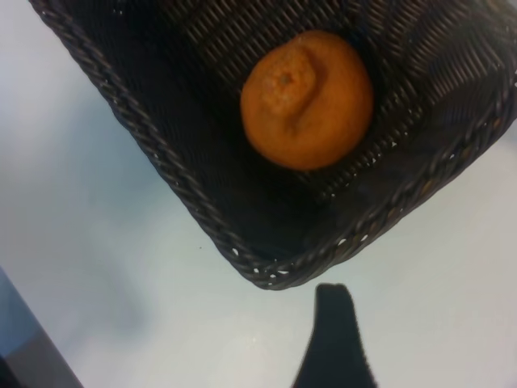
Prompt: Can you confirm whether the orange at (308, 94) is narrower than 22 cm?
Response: Yes

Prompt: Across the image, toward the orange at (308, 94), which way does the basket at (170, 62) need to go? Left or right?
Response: Right

